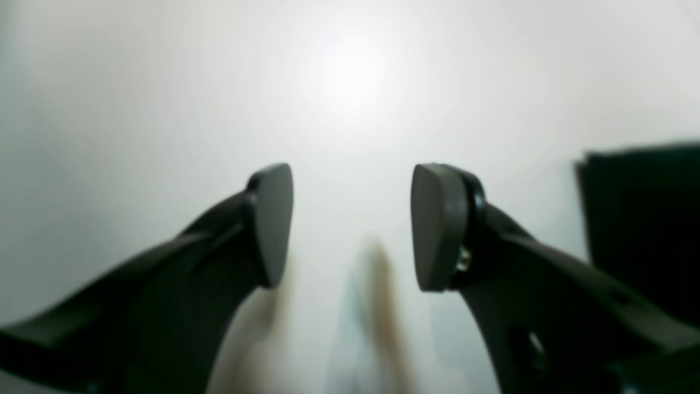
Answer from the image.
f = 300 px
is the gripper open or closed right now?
it's open
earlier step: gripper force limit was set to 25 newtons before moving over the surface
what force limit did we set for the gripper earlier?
the gripper force limit was set to 25 newtons.
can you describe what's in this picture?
two dark gripper fingers reach in from the bottom corners over a pale, shiny surface with a bright glare near the top. there's a blurry black shape at the right edge, and some faint brownish smudges that look like reflections between and below the fingers.
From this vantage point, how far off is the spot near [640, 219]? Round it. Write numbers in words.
Eighteen centimetres.
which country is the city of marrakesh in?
morocco
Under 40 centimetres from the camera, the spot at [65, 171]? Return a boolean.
True
